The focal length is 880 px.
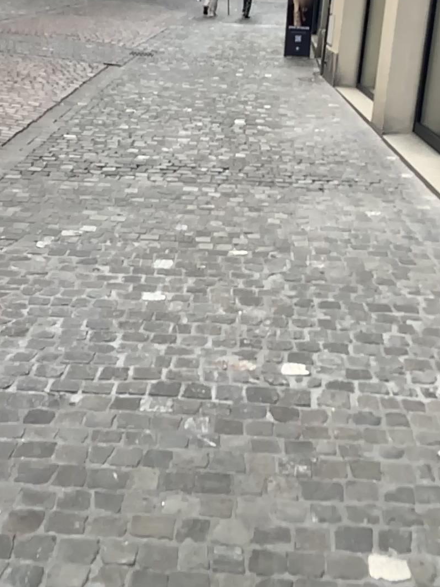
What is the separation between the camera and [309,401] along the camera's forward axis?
2866 mm

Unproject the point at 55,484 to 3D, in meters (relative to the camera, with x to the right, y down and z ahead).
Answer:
(-0.43, 0.50, 2.39)

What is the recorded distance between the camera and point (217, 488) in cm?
239

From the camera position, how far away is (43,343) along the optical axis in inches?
125

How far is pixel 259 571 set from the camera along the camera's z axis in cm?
209

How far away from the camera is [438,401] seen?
2912mm

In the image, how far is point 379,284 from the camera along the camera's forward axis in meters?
3.86

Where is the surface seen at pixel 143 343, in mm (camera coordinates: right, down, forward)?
(-277, 175, 3204)

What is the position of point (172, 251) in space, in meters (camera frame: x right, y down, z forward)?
(-0.22, -0.20, 4.08)

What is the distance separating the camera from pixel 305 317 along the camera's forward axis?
137 inches

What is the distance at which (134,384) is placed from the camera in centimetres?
292

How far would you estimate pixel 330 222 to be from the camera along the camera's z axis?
458cm
